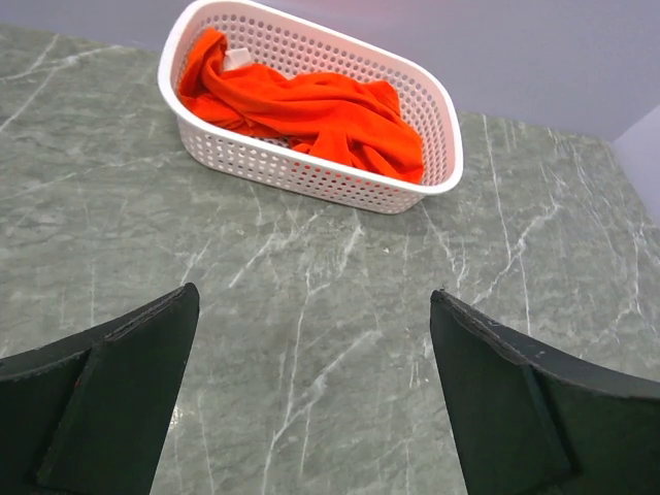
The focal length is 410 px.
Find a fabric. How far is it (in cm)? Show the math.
Pixel: (337, 119)
Edge pixels: (185, 68), (421, 140)
Span in pixels = √((421 - 185)² + (140 - 68)²) = 247 px
Real span ≈ 30.6 cm
Distance = focal length · real span / span in pixels = 410 · 30.6 / 247 = 50.8 cm
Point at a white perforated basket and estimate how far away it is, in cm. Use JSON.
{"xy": [294, 45], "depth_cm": 54.1}
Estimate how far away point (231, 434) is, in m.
0.343
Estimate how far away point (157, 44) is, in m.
0.524
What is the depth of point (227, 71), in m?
0.495
